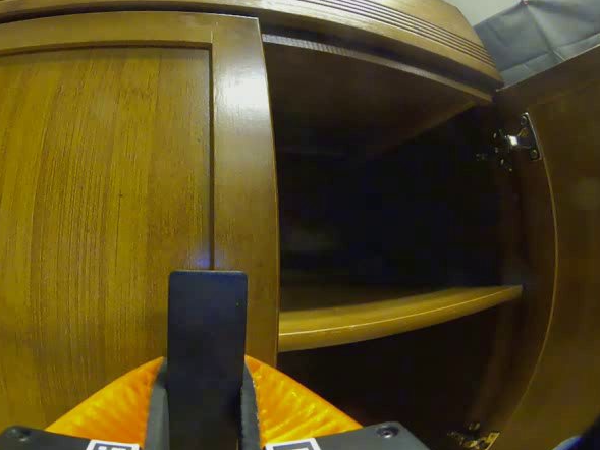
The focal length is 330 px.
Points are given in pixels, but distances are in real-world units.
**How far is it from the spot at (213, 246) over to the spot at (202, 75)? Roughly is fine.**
Looks like 109 mm.

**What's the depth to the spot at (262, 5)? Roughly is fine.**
It's about 179 mm away.

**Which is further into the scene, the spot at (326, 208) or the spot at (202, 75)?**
The spot at (326, 208) lies farther out.

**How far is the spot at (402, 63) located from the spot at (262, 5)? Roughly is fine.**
About 131 mm, straight-line.

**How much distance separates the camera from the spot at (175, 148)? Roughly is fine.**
Roughly 150 mm from the viewpoint.

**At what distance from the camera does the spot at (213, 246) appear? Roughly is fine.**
152 mm.

